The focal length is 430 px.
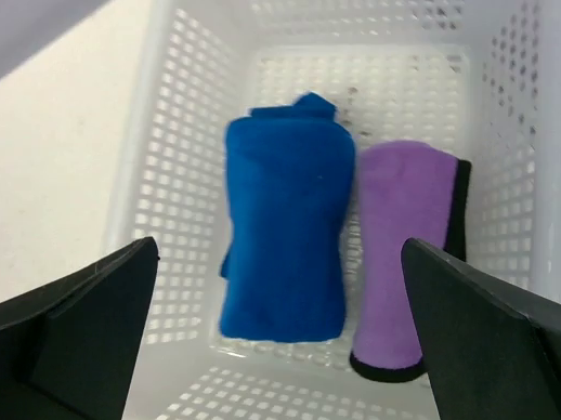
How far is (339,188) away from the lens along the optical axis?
0.294m

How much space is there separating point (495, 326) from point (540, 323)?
1.1 cm

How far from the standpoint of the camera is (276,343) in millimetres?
340

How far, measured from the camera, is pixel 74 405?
0.306 ft

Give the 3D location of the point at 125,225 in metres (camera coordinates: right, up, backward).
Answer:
(-0.103, -0.010, -0.282)

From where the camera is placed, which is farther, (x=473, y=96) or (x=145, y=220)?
(x=473, y=96)

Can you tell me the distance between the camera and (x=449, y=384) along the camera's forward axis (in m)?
0.110

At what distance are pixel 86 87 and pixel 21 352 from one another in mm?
438

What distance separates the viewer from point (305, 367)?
0.332m

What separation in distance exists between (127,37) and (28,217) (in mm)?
216

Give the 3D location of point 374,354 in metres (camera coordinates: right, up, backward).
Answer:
(0.057, -0.088, -0.262)

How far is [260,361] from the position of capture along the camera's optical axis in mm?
344

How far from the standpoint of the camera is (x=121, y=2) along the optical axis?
457mm

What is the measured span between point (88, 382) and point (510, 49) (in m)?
0.296

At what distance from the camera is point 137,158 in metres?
0.285

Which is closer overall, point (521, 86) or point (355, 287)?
point (521, 86)

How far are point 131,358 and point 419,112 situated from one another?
28.8 cm

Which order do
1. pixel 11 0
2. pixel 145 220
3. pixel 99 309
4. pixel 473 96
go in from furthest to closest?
1. pixel 11 0
2. pixel 473 96
3. pixel 145 220
4. pixel 99 309

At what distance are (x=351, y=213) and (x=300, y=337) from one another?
0.102 metres

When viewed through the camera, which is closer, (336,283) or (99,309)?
(99,309)

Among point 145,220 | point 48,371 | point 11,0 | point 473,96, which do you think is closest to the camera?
point 48,371

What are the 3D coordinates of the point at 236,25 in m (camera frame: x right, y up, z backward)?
(-0.036, 0.153, -0.348)

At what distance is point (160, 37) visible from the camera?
292 mm
